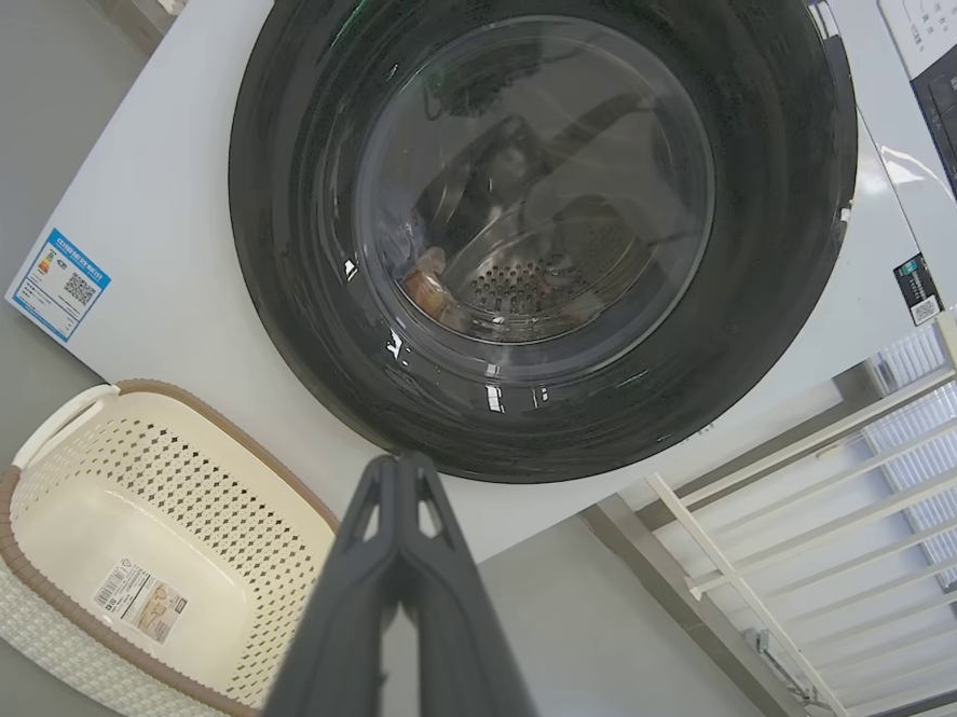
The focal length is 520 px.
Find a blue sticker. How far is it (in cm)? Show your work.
Pixel: (63, 287)
Edge pixels: (32, 264), (90, 307)
Apparent span = sqrt((90 - 32)**2 + (307 - 264)**2) = 72 px
Actual span ~ 6.4 cm
Depth = focal length * actual span / apparent span = 520 * 6.4 / 72 = 46.2 cm
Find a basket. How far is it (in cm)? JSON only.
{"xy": [153, 546], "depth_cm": 49.6}
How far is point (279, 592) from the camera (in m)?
0.52
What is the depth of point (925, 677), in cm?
146.8
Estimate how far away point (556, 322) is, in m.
0.47
